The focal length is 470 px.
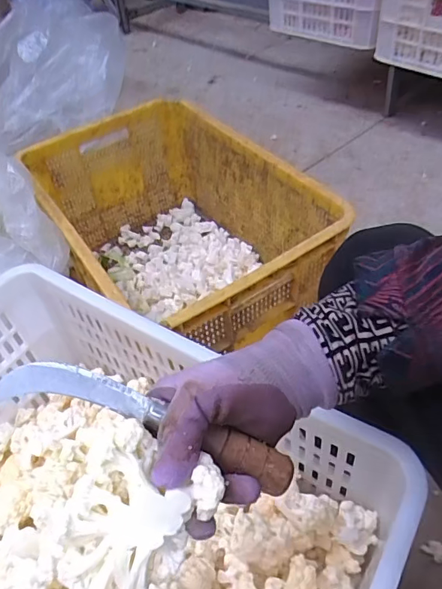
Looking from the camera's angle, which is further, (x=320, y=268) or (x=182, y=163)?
(x=182, y=163)

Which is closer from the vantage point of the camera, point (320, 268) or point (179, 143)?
point (320, 268)

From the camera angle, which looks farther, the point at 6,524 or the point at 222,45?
the point at 222,45

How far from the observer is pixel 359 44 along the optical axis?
1.41m

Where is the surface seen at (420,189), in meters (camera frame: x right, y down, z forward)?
(0.490, -0.258, 1.162)

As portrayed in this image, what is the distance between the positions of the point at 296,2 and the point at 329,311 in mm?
1640

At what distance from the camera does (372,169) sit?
3.991 ft

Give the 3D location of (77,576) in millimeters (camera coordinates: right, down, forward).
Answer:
(-70, 138, 231)

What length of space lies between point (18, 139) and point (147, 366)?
4.085 feet

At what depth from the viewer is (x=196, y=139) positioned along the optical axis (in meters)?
0.97

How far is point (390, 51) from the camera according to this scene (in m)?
1.29

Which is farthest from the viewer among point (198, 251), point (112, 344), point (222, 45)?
point (222, 45)

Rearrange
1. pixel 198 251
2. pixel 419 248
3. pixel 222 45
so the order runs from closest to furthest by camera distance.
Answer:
pixel 419 248 < pixel 198 251 < pixel 222 45

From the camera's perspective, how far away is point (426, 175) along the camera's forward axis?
3.906 ft

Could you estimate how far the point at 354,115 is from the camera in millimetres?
1474

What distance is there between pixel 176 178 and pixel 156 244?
170 mm

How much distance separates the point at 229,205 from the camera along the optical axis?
0.97 meters

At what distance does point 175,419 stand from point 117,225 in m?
0.88

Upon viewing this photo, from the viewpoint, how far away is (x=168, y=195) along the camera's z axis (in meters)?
1.12

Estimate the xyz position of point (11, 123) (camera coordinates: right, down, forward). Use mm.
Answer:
(-680, -555, 1534)

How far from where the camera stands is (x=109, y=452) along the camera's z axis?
251 mm

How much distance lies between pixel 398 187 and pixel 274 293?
69.0 cm

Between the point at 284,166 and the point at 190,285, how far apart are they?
0.29 m
